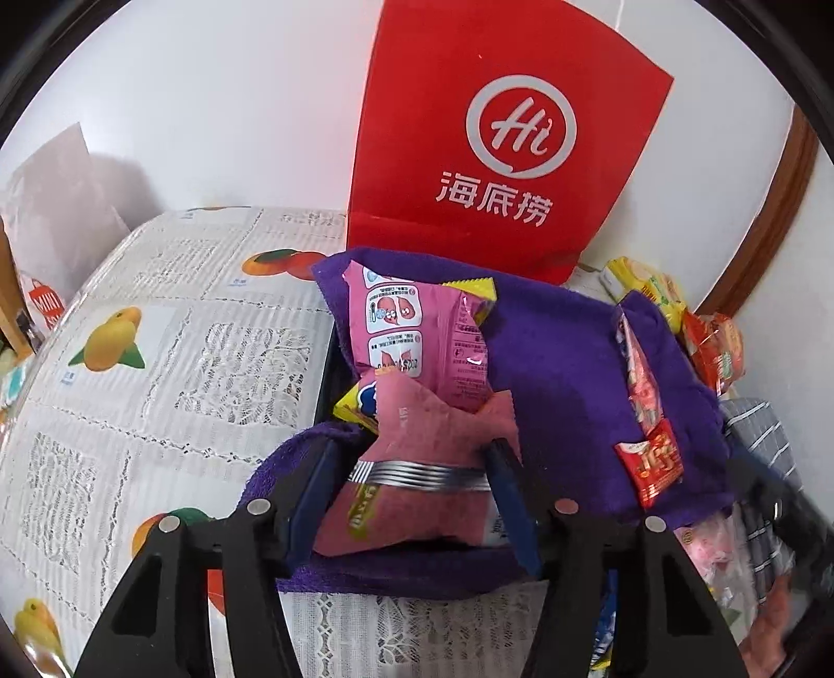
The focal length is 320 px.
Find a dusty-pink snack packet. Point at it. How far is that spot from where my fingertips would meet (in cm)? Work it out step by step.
Where the fingertips would meet: at (411, 446), depth ≈ 13.1 cm
Dusty-pink snack packet: at (415, 328), depth ≈ 14.8 cm
Ahead = object depth − fingertip depth = 14.8 − 13.1 = 1.7 cm
Right of the fingertips ≈ 0.2 cm
Down from the fingertips ≈ -5.1 cm
Distance = √(ahead² + right² + down²) = √(1.7² + 0.2² + (-5.1)²) = 5.4 cm
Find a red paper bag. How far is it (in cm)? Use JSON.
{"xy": [508, 121], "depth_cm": 16.8}
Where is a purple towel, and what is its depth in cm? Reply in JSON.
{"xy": [551, 344], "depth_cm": 24.8}
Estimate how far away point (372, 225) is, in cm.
24.6
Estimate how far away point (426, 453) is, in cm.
10.9
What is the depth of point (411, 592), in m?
0.11
